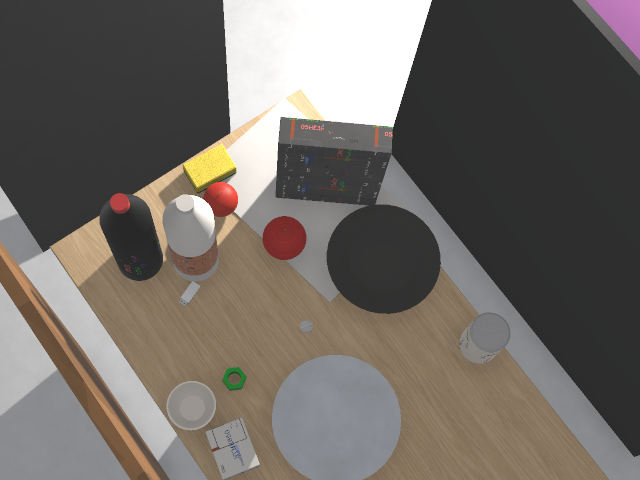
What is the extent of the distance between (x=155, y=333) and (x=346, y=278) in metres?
0.377

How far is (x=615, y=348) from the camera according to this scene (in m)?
2.365

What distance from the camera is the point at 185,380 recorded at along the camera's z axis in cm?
185.8

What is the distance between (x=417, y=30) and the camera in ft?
9.907

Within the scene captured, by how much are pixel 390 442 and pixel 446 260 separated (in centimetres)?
103.8

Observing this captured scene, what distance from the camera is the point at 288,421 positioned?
6.020 ft

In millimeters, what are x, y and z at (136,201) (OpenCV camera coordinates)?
(-310, -65, 1689)

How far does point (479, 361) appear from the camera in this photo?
6.168 feet

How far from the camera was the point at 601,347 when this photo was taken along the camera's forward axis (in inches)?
95.57

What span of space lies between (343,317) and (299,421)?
216 mm

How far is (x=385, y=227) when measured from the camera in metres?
1.969

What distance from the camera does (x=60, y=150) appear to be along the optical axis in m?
2.306

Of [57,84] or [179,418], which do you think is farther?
[57,84]

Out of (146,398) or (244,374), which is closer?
(244,374)

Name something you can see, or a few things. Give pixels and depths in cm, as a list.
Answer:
- plug (189, 293): 190.4 cm
- can (484, 338): 180.5 cm

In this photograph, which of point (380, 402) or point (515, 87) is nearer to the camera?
point (380, 402)

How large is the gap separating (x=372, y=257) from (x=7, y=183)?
0.892 metres

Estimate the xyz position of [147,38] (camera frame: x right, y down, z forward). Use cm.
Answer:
(-36.8, -43.0, 213.5)
